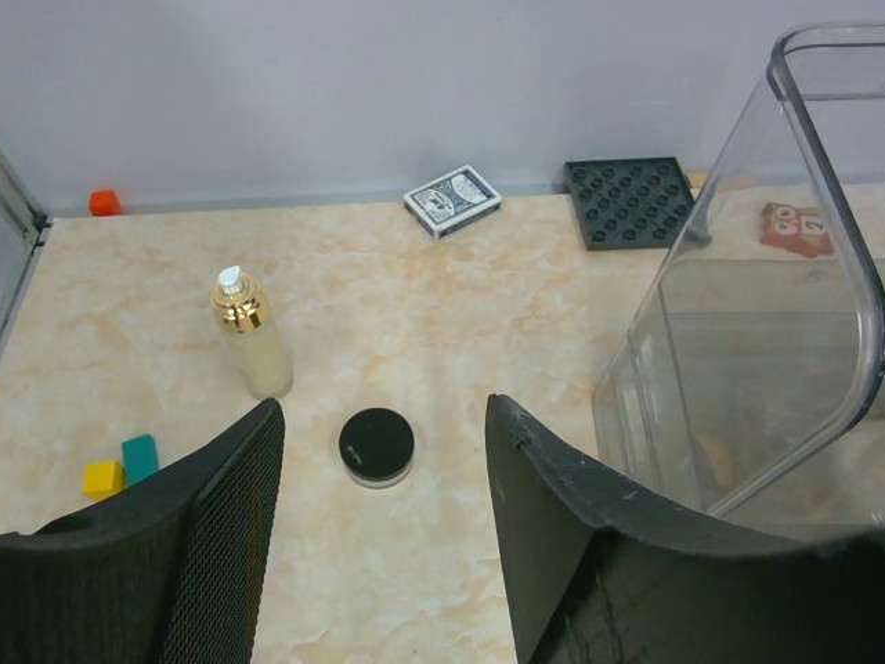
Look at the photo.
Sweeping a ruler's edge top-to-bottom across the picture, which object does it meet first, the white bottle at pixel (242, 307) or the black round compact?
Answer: The white bottle.
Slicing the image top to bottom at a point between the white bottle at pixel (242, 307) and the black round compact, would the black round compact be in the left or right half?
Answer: Right.
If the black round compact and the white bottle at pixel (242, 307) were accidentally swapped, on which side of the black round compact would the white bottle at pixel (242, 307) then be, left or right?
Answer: Right.
